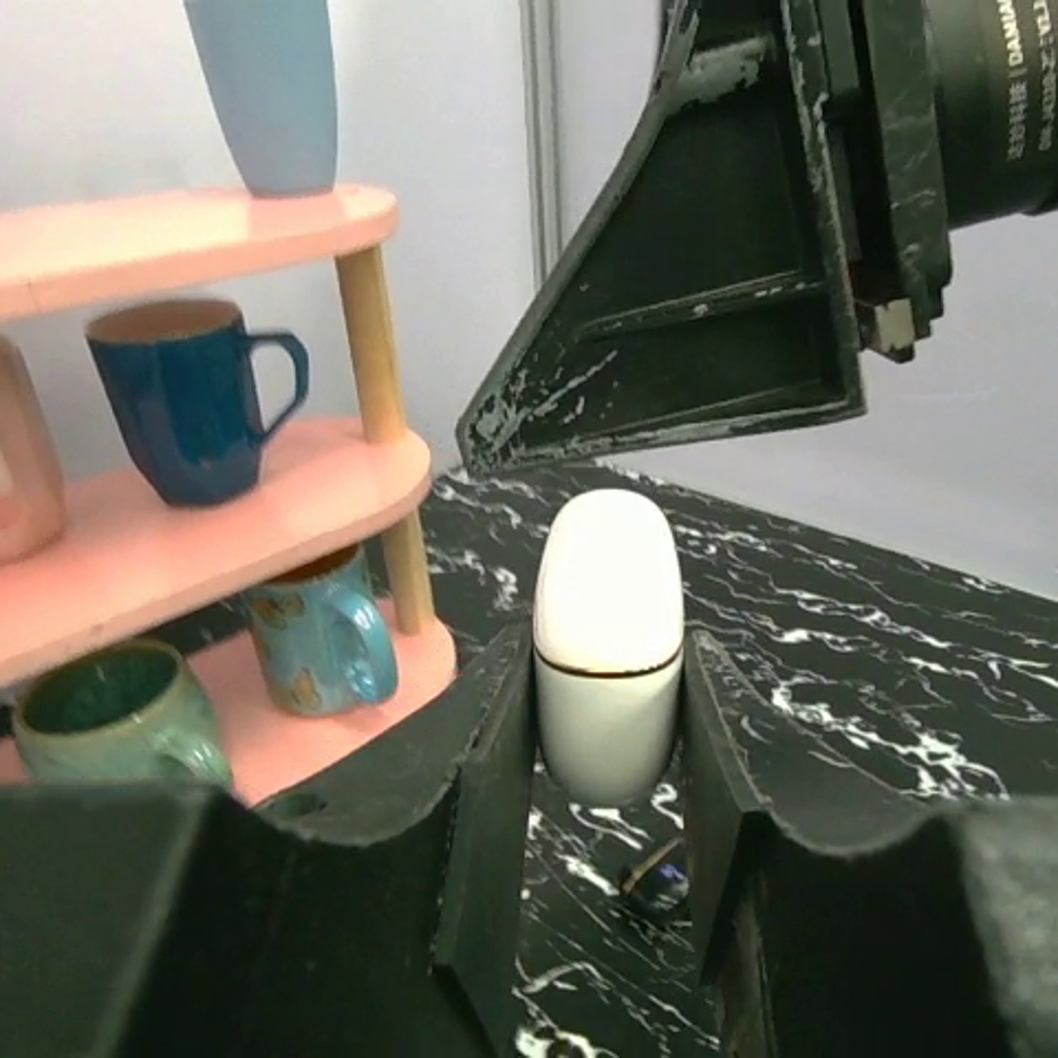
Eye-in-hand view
Before I go further, how long is the white charging case (cm)? Digits only.
4.9
Grasp planning: width of the white charging case (cm)? Digits only.
2.1
Estimate the distance from the camera to the white charging case. Give it in cm. Digits only.
12.2
